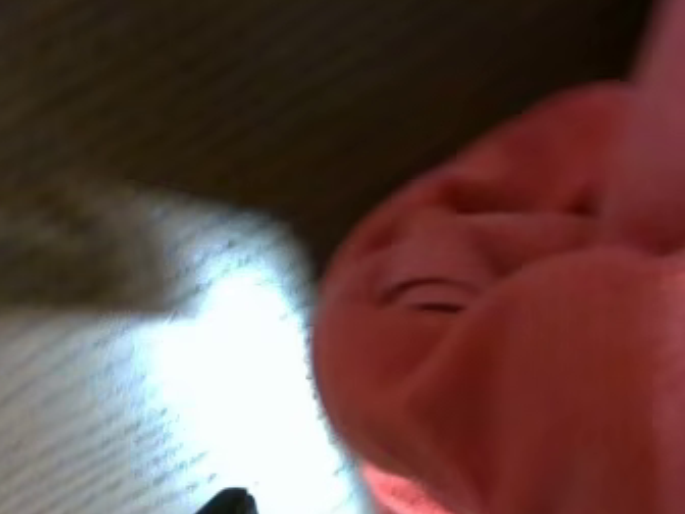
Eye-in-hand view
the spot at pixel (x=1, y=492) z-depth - 12.8 centimeters
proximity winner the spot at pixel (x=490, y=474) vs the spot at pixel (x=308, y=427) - the spot at pixel (x=490, y=474)
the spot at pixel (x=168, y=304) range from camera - 12.4 centimeters
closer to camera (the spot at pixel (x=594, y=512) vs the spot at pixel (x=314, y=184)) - the spot at pixel (x=594, y=512)
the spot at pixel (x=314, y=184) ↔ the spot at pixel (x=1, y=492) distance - 8.3 centimeters
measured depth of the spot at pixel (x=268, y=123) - 11.9 centimeters
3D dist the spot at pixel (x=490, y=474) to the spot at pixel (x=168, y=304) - 6.6 centimeters
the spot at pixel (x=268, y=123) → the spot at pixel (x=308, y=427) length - 6.4 centimeters
